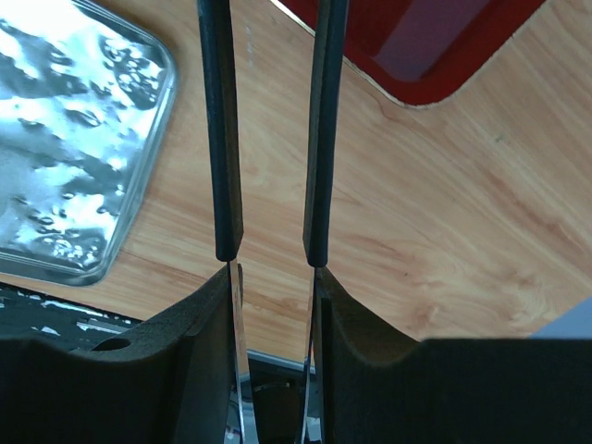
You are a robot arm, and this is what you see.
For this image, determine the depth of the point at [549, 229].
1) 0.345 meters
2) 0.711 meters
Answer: 1
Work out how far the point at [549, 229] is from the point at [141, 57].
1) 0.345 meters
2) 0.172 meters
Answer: 1
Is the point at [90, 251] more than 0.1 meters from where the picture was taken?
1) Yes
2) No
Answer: 1
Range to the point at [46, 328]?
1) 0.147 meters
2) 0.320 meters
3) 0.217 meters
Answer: 2
